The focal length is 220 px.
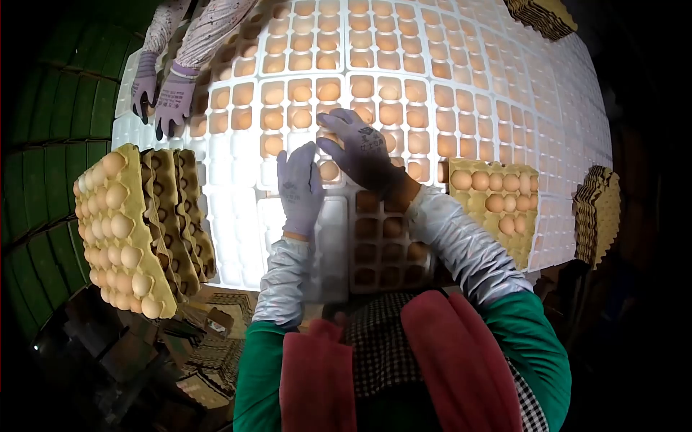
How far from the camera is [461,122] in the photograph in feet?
1.347

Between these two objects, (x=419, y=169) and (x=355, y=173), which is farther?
(x=419, y=169)

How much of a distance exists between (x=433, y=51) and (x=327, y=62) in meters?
0.247

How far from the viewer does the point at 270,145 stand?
440 mm

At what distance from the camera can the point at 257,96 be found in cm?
39.6

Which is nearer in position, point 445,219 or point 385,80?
point 445,219

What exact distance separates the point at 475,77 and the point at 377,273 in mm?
532

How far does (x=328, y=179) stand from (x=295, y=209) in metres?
0.110

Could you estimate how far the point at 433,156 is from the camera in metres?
0.421

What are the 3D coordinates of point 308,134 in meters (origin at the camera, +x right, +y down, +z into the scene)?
(-0.054, -0.154, 0.415)

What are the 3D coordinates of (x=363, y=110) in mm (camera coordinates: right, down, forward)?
(57, -219, 438)

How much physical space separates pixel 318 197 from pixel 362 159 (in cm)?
13.1

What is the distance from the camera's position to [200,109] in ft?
1.361

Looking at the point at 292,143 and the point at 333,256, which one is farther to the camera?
the point at 333,256

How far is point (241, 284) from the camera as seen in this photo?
0.473 metres

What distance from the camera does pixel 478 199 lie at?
0.409 m

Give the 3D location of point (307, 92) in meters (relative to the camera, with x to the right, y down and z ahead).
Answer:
(-0.063, -0.262, 0.427)

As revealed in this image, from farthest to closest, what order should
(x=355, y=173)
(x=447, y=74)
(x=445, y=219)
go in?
(x=447, y=74) → (x=355, y=173) → (x=445, y=219)

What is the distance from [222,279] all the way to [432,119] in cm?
60.0

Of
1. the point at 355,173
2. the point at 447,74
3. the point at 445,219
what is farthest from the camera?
the point at 447,74

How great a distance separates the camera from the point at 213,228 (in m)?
0.449

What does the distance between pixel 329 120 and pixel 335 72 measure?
161 millimetres

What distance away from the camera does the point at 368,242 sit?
0.464 metres
